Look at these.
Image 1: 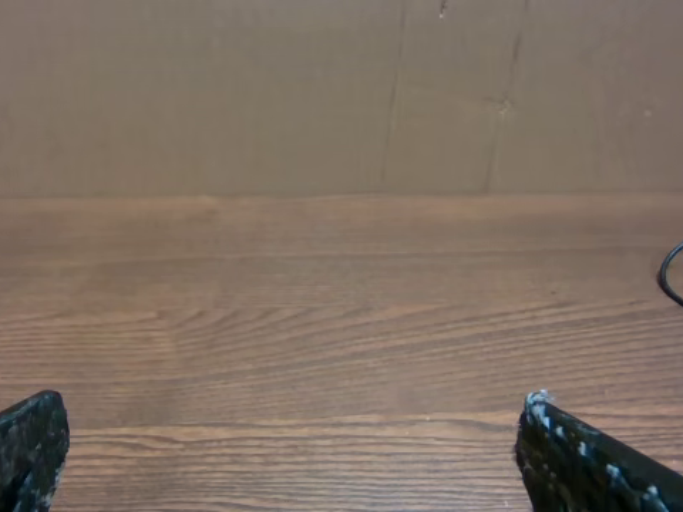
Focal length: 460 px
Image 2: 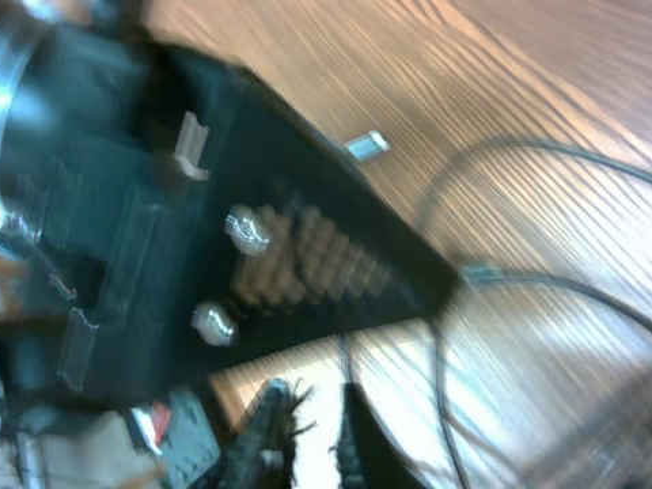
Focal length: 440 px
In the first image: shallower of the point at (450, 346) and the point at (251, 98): point at (450, 346)
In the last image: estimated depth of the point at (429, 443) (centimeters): 28.9
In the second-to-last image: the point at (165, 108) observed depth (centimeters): 54.6
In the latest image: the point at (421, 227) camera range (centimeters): 31.1
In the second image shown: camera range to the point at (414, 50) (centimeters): 33.3
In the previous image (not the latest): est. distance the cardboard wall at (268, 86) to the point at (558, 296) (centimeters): 39.2
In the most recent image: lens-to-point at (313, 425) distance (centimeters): 34.1
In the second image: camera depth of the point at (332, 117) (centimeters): 36.9
